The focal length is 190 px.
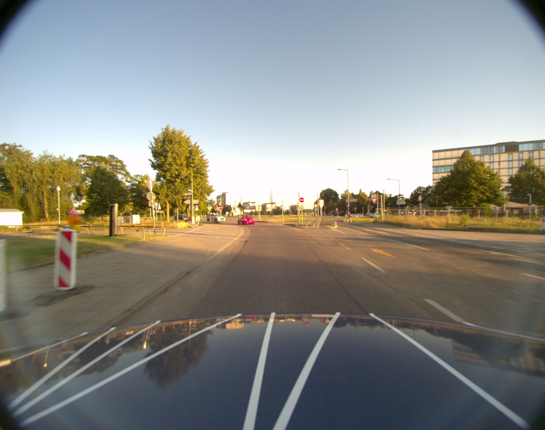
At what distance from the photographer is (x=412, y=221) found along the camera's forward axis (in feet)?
71.0

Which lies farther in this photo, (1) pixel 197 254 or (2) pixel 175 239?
(2) pixel 175 239

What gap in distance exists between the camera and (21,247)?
878cm

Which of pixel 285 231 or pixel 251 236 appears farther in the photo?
pixel 285 231

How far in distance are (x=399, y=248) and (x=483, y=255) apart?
2.56m

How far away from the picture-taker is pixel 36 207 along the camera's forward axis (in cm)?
2821

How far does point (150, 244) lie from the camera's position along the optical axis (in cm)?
1005

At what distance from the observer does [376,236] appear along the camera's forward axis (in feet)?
42.7

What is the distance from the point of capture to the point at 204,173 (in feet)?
82.8

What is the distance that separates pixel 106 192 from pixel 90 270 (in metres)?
34.5

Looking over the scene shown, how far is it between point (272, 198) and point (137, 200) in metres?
36.4

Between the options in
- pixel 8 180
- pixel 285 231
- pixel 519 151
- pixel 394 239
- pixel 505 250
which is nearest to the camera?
pixel 505 250

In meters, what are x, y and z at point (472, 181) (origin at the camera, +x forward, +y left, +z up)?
(37.97, -39.48, 7.12)

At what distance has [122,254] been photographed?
7656 mm

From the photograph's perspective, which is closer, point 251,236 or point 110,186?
point 251,236

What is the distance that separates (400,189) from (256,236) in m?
47.3

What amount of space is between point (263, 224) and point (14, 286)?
23414mm

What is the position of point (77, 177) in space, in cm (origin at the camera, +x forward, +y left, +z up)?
(3023, 3090, 626)

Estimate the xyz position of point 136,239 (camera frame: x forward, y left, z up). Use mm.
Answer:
(11156, 7972, -1331)

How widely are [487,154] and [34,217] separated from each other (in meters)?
136

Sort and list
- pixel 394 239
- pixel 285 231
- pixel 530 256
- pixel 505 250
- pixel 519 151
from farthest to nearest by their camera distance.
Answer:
pixel 519 151
pixel 285 231
pixel 394 239
pixel 505 250
pixel 530 256

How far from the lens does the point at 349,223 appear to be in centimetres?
2812

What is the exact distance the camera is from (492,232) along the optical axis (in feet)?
49.2
